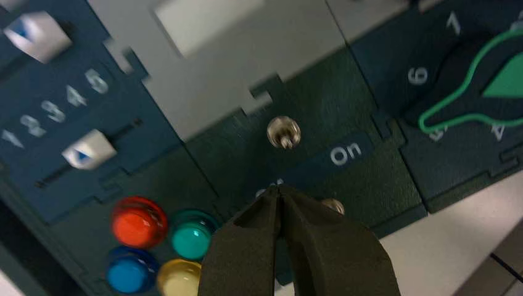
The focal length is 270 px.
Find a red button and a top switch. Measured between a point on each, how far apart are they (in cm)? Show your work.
Red button: pixel (139, 216), depth ≈ 14.7 cm
Top switch: pixel (35, 33), depth ≈ 11.8 cm
Difference across the image ≈ 9.4 cm
Depth difference = 14.7 − 11.8 = 2.9 cm
Distance = √(difference across the image² + depth difference²) = √(9.4² + 2.9²) = 9.8 cm
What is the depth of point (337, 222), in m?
0.088
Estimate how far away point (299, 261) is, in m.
0.110
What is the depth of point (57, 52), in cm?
13.3
